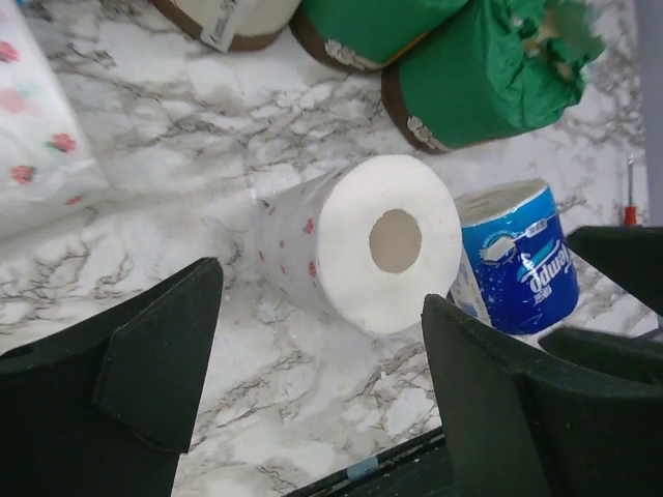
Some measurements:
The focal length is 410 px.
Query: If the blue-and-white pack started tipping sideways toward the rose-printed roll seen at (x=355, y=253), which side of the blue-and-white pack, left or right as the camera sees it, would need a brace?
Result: left
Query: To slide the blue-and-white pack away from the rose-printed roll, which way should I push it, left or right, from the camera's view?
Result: right
